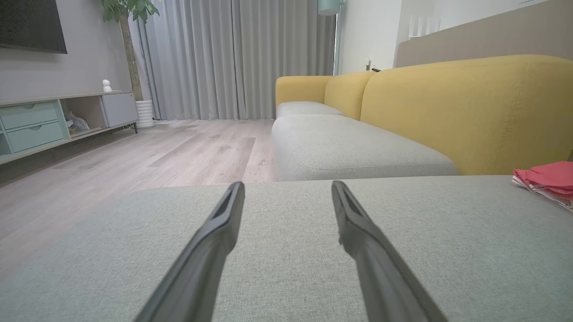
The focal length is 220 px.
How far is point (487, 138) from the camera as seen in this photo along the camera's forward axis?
0.65 metres

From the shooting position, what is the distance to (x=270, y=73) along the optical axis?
3.41 meters

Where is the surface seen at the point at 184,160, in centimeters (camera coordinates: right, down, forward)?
(-79.0, -7.7, 169.0)

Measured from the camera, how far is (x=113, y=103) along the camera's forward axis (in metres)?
2.16

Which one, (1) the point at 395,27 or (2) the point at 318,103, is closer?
(1) the point at 395,27

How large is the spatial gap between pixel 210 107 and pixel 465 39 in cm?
329.9

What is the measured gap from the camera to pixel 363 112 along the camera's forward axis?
63.27 inches

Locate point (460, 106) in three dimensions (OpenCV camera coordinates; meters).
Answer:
(0.612, -0.225, 0.747)

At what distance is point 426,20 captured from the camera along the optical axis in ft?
5.16

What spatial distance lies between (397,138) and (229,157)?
1.26 m

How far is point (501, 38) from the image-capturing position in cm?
86.7

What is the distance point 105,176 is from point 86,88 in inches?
58.52

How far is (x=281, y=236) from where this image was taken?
282 millimetres

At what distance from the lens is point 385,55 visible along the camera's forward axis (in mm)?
1838

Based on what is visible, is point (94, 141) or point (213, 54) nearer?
point (94, 141)

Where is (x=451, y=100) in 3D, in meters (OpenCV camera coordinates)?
(0.610, -0.259, 0.789)

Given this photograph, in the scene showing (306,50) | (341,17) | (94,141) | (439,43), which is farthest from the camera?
(306,50)

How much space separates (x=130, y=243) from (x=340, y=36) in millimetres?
3505

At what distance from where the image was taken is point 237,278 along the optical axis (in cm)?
22.5

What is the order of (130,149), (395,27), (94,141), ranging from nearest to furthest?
(395,27) < (130,149) < (94,141)

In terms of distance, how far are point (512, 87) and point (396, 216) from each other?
0.63 meters

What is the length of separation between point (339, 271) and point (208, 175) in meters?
1.32

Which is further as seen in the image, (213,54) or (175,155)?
(213,54)
